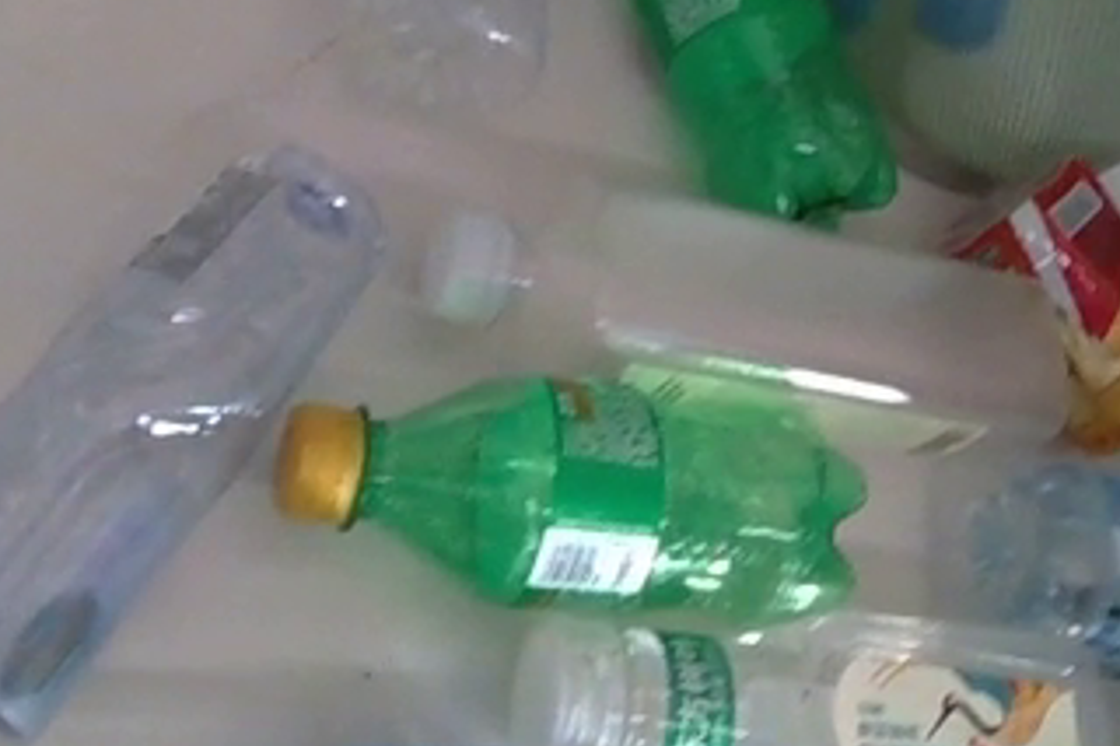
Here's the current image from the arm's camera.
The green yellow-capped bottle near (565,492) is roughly 5.5 centimetres across.
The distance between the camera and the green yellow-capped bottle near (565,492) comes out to 34.5 centimetres.
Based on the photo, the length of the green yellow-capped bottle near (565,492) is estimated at 16.0 centimetres.
